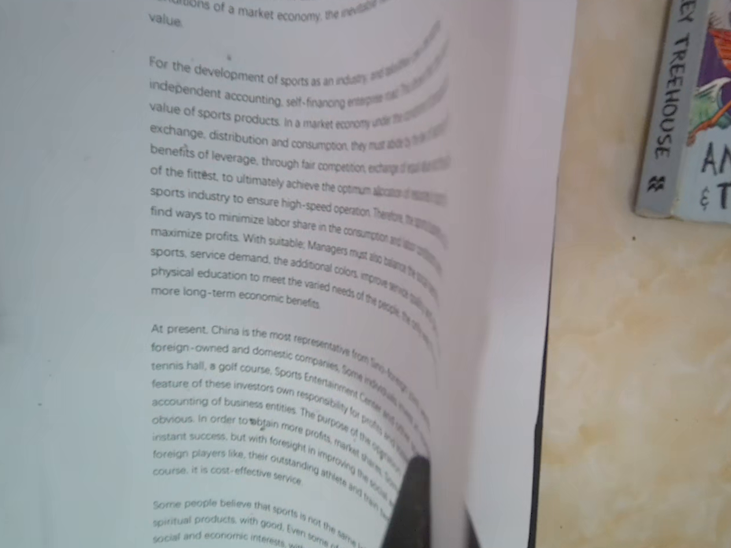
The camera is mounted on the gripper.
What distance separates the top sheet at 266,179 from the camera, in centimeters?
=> Roughly 14.2 centimeters
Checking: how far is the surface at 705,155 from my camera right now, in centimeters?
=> Roughly 13.5 centimeters
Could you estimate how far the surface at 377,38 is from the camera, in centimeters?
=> Roughly 13.4 centimeters
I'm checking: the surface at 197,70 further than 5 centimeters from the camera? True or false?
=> True
